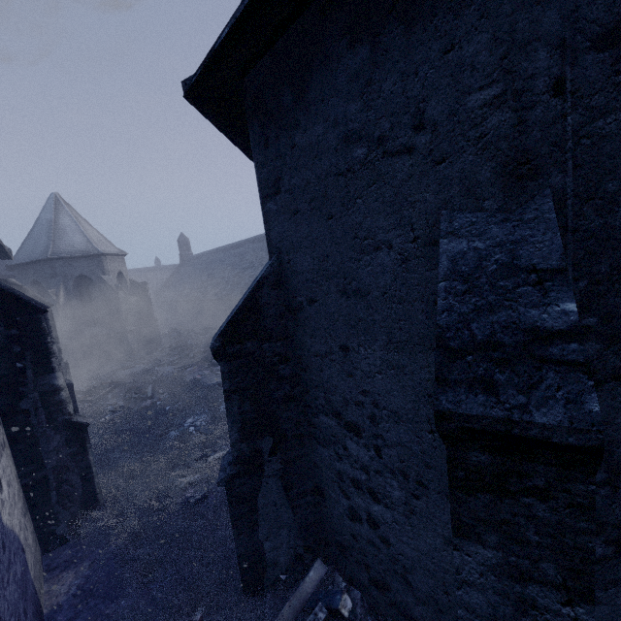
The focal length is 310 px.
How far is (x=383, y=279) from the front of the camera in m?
2.99

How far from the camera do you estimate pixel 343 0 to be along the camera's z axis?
8.89ft

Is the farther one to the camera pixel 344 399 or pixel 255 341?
pixel 255 341

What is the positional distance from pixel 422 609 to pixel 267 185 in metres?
5.33

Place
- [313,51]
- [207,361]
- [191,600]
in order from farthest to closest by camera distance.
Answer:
[207,361] → [191,600] → [313,51]

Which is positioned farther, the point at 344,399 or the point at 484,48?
the point at 344,399

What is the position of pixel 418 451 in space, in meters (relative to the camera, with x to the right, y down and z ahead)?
(1.08, 1.40, 3.09)

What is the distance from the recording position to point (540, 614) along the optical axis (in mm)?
1617

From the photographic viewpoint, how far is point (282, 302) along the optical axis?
418 centimetres

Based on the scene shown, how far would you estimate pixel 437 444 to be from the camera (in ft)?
9.55

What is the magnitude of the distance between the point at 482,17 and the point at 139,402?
1541 centimetres

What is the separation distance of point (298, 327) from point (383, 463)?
6.25ft

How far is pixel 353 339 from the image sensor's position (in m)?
3.44

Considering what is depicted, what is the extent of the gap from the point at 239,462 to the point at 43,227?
24.0 metres

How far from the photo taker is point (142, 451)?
29.7 ft

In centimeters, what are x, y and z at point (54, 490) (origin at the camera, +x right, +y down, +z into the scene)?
(-517, 364, 628)

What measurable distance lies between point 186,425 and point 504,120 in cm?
1168

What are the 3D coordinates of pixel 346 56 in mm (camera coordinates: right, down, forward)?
(328, -2289, 2801)

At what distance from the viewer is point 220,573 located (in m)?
4.91

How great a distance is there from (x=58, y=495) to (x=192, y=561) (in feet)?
11.1

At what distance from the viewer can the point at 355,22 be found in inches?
105

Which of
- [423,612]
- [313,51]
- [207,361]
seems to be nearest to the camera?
[313,51]

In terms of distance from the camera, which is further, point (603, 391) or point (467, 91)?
point (603, 391)
